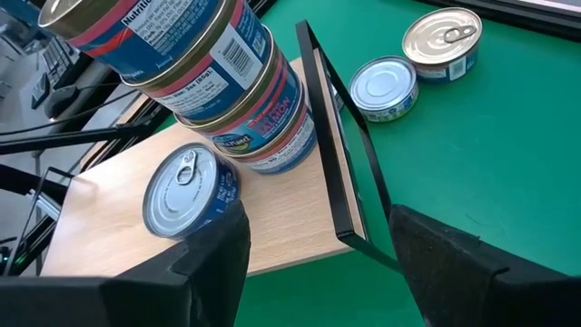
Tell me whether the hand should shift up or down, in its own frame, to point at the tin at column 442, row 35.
Up
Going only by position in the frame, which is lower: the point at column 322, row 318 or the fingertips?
The point at column 322, row 318
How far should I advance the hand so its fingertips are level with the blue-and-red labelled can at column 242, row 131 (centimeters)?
9 centimeters
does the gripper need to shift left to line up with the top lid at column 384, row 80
No
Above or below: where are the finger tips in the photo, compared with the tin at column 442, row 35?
Below
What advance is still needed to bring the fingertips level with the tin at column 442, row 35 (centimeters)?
29 centimeters
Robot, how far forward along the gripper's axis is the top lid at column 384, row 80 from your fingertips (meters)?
0.30 meters
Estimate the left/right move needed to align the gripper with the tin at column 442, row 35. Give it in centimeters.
17 centimeters to the right
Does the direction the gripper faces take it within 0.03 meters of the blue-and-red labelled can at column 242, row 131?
No
